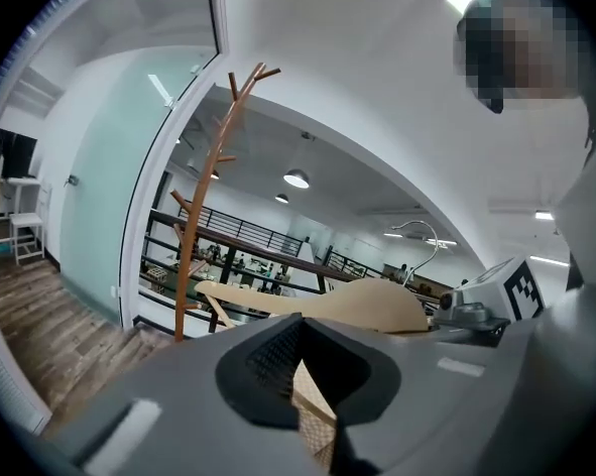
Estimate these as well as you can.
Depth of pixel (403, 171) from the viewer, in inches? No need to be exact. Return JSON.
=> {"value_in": 56}
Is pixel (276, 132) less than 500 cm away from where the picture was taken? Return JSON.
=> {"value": true}
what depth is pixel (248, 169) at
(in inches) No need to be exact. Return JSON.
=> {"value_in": 249}
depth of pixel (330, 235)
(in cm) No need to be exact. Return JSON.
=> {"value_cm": 780}
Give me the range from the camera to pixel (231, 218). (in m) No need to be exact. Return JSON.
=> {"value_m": 6.80}
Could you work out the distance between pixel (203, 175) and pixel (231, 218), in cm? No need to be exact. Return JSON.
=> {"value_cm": 703}
